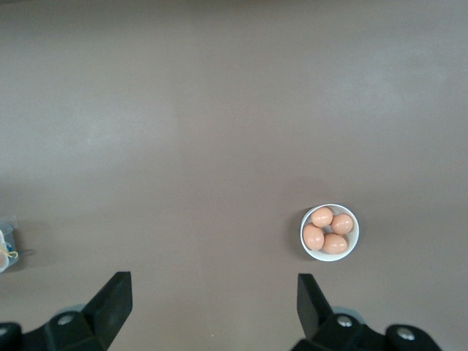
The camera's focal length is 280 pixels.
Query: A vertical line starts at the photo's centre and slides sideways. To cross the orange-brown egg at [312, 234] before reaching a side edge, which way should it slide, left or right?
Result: Right.
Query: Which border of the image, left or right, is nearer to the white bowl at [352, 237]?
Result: Right.
